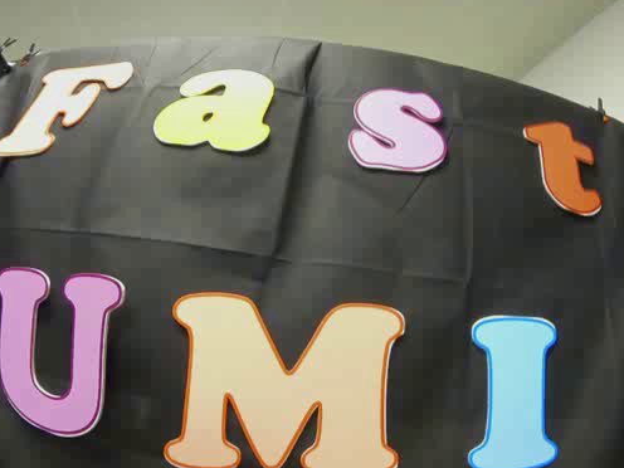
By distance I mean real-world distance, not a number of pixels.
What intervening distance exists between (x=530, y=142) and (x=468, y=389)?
2.213 feet

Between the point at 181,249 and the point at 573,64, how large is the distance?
242.3 centimetres

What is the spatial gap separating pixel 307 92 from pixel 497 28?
6.522 ft

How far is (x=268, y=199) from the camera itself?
2.354 feet

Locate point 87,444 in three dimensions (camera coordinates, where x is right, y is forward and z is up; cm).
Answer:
(-38.9, 50.8, -36.9)

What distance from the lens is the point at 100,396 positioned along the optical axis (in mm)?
526

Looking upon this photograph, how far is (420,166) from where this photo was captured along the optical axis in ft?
2.58

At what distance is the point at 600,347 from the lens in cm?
61.7

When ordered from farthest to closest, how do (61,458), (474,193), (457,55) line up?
(457,55) → (474,193) → (61,458)

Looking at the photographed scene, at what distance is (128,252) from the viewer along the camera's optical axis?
0.65 m

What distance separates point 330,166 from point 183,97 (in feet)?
1.24

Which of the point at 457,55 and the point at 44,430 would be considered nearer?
the point at 44,430

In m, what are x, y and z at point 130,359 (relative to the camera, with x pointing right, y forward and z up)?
(-0.299, 0.575, -0.214)

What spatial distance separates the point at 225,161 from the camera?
0.75 metres

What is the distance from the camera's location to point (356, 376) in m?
0.58

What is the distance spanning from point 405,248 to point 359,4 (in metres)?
2.11

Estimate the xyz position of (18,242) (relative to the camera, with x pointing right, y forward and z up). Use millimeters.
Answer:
(-584, 650, 17)

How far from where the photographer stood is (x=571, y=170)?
0.83 m

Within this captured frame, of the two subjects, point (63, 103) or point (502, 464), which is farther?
point (63, 103)

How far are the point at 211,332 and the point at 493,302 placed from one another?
492 mm

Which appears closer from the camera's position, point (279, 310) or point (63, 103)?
point (279, 310)

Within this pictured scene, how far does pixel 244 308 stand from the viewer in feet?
2.06

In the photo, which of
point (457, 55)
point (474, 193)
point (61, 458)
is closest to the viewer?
point (61, 458)
